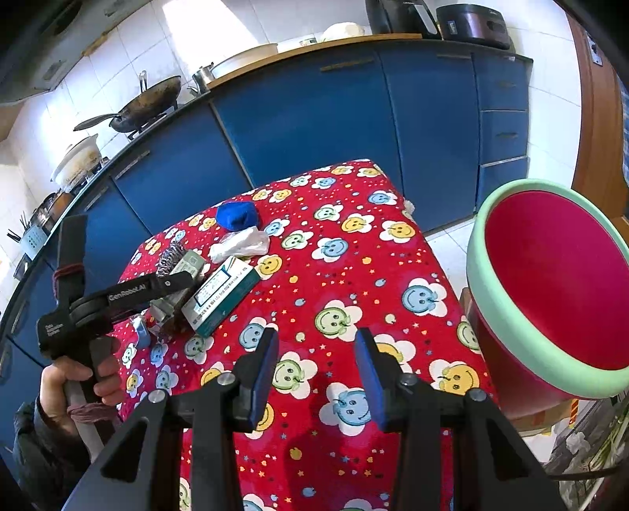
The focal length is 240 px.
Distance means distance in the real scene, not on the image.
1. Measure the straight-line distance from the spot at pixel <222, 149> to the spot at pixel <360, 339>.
0.632 m
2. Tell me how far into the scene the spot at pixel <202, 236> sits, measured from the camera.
0.378 m
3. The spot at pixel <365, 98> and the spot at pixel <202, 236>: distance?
0.555 m
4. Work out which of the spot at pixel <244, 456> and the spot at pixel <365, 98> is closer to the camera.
The spot at pixel <244, 456>
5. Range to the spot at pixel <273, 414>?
0.156 m
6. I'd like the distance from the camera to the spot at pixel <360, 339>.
0.112 m
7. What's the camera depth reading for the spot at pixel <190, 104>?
0.429 m
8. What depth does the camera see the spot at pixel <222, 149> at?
0.552 m
